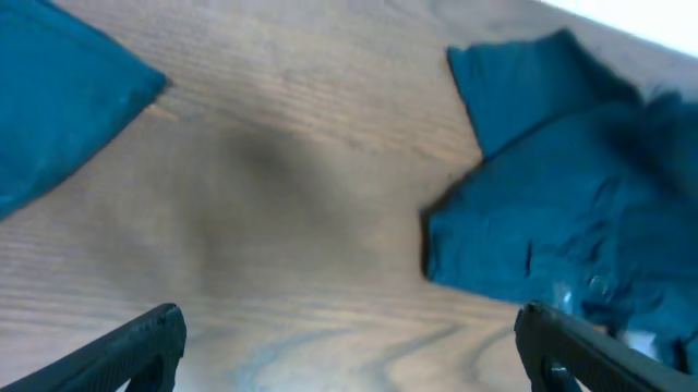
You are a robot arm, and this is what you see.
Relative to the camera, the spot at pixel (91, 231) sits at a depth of 26.9 centimeters.
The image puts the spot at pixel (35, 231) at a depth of 25.6 centimeters.
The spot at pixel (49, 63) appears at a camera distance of 26.6 centimeters.
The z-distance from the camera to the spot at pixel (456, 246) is 36.1 centimeters.
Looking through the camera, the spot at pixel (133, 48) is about 33.0 centimeters away.
